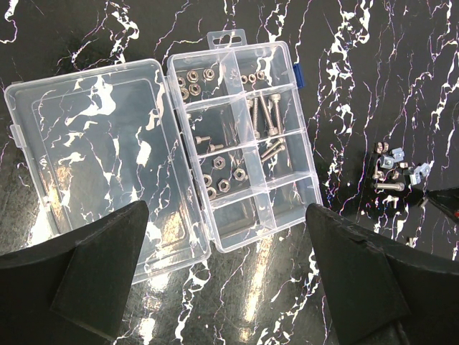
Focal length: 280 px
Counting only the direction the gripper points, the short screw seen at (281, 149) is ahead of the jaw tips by 16 cm.
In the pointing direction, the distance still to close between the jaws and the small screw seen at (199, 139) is 14 cm.
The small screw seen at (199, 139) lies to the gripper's left.
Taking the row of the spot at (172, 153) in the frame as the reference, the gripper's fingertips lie below it.
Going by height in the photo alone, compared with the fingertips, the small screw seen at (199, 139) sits higher.
